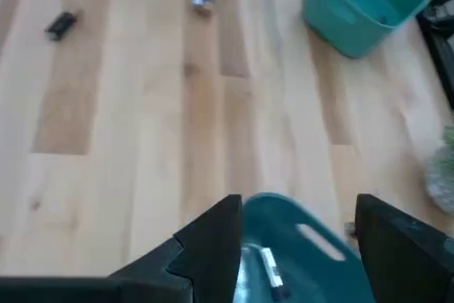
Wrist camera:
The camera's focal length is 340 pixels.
Question: After the gripper moves 9 inches in its pointing direction, are the fingertips short of the point level with the dark battery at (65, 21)? Return JSON.
Answer: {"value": true}

Question: Say the gripper slides left. Does it end up farther from the dark battery? Return JSON.
Answer: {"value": false}

Question: If the goal is to widen the gap to the dark battery, should the gripper travel up or down in the image? Return JSON.
Answer: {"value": "down"}

